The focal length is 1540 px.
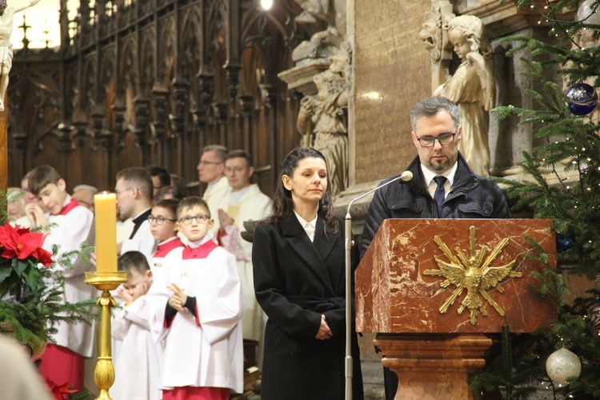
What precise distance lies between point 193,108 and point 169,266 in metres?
9.65

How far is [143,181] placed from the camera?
12731mm

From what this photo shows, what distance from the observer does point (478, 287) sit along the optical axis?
5.12 m

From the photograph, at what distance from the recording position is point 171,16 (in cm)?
1881

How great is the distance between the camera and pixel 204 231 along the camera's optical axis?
995 cm

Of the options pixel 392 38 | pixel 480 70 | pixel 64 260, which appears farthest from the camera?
pixel 392 38

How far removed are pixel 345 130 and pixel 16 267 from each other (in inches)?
222

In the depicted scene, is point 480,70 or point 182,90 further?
point 182,90

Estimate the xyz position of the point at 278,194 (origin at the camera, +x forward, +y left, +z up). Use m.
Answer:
(6.74, 0.09, 0.03)

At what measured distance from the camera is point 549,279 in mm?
5161

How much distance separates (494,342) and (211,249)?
4720 mm

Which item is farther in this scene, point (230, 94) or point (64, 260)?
point (230, 94)

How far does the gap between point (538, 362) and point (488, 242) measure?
66cm

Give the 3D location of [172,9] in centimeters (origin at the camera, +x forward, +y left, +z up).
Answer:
(1905, 157, 235)

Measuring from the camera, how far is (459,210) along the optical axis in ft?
19.6

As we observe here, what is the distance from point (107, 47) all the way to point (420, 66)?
39.2ft

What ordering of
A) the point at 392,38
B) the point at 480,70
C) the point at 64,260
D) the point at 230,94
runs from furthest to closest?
the point at 230,94
the point at 392,38
the point at 480,70
the point at 64,260

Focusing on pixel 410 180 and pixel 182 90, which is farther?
pixel 182 90

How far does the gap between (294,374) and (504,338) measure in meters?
1.38

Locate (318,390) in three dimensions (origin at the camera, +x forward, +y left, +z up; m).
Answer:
(6.40, -0.07, -0.79)

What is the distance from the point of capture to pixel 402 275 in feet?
16.6

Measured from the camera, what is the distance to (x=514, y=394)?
17.8ft

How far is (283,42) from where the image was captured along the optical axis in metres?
17.0
